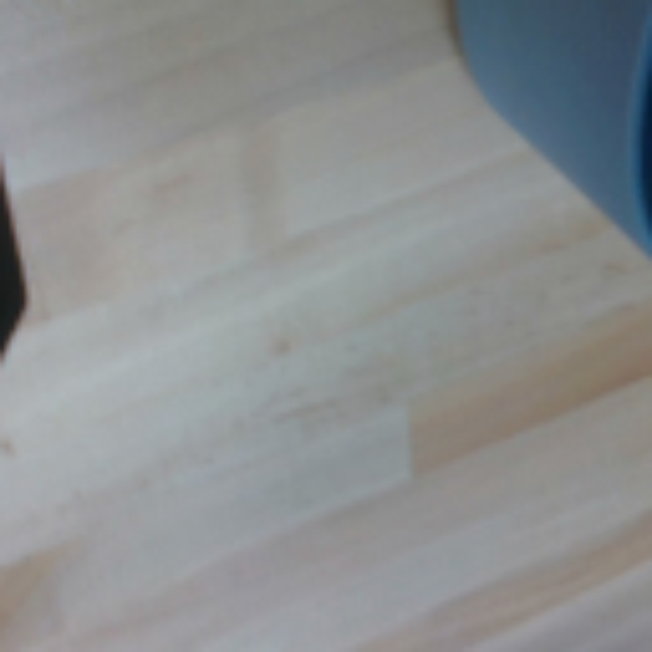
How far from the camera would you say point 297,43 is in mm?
218

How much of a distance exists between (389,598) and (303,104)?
0.20m

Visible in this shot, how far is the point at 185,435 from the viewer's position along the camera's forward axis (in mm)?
261

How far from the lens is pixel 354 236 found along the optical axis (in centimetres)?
25.1

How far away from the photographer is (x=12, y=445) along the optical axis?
0.24m

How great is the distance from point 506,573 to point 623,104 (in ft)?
0.82

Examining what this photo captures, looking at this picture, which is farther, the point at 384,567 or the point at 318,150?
the point at 384,567

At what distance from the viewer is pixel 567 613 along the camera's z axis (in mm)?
386

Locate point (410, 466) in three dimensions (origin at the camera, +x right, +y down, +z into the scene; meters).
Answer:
(0.040, 0.051, 0.305)

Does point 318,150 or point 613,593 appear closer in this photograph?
point 318,150

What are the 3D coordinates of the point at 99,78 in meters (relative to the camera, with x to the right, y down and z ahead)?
(-0.073, -0.059, 0.204)

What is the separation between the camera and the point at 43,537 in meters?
0.26

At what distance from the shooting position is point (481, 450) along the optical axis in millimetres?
315

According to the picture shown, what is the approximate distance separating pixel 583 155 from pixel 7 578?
9.74 inches

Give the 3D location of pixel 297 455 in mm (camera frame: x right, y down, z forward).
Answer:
(-13, 44, 282)

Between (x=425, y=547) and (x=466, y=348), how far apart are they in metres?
0.09

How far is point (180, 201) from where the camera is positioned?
0.740ft

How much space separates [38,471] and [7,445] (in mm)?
14

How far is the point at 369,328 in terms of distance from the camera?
0.27 meters

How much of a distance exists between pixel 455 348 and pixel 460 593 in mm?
122
